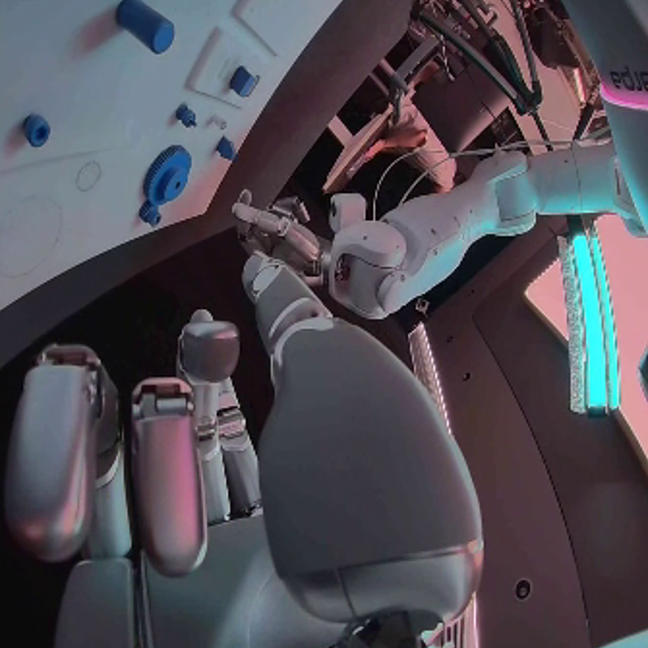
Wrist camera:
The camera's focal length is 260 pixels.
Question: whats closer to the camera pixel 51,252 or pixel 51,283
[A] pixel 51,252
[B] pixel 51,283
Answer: [A] pixel 51,252

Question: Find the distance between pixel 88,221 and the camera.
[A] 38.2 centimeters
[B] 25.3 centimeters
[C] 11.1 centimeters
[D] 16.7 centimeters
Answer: [D] 16.7 centimeters

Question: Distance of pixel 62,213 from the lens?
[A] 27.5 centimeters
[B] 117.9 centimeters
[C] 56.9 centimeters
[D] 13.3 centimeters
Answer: [D] 13.3 centimeters

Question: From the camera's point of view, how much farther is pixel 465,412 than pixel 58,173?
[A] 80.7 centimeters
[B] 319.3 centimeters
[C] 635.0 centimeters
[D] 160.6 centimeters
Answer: [D] 160.6 centimeters

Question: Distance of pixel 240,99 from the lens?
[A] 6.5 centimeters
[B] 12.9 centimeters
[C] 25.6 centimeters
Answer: [C] 25.6 centimeters

